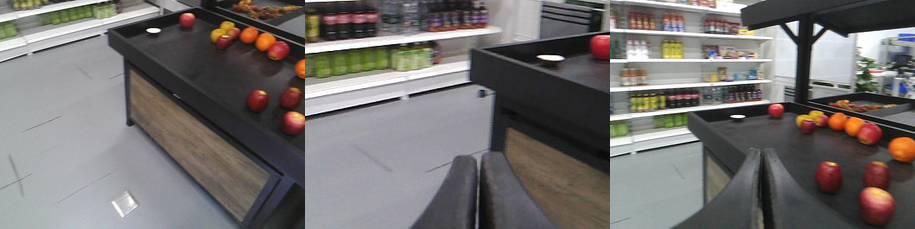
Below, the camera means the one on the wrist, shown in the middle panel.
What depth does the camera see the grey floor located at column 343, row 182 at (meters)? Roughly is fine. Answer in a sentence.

The picture puts the grey floor located at column 343, row 182 at a depth of 2.0 m.

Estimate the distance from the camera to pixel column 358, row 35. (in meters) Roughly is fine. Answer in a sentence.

As far as I can tell, pixel column 358, row 35 is 2.8 m from the camera.

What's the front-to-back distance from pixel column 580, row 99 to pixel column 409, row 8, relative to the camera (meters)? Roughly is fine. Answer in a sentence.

The camera's distance to pixel column 409, row 8 is greater than its distance to pixel column 580, row 99 by 1.9 m.

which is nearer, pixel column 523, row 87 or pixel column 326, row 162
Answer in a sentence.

Of pixel column 326, row 162 and pixel column 523, row 87, the one nearer the lens is pixel column 523, row 87.

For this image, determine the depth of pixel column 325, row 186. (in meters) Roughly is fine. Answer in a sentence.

The camera sees pixel column 325, row 186 at a depth of 1.9 m.

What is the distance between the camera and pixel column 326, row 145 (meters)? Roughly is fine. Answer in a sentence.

The distance from the camera to pixel column 326, row 145 is 2.3 m.

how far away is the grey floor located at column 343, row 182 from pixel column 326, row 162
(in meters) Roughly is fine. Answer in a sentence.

The straight-line distance between pixel column 326, row 162 and the grey floor located at column 343, row 182 is 0.2 m.

